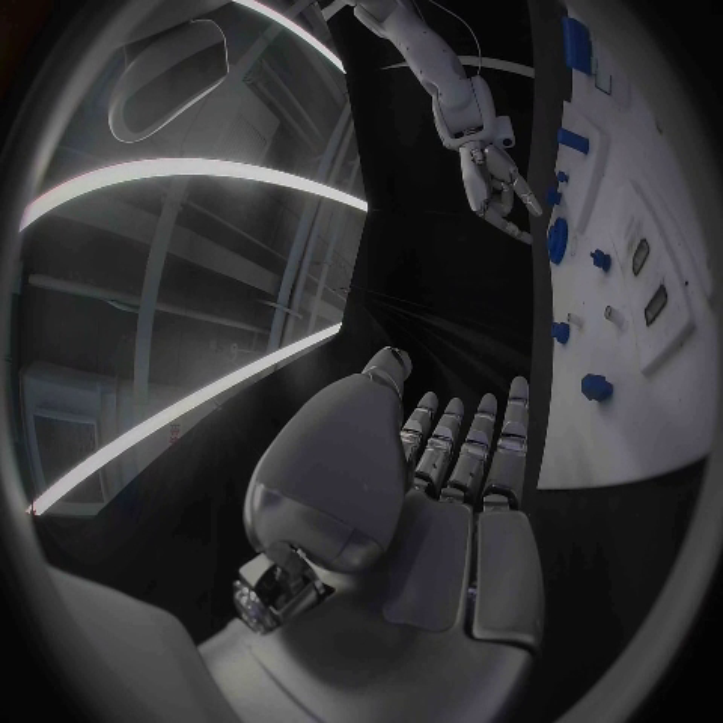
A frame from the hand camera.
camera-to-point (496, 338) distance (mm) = 1013
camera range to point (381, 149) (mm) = 1106
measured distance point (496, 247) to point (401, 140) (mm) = 798
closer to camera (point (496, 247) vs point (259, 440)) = point (259, 440)
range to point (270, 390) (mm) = 983
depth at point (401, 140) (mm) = 1005
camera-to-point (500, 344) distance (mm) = 994
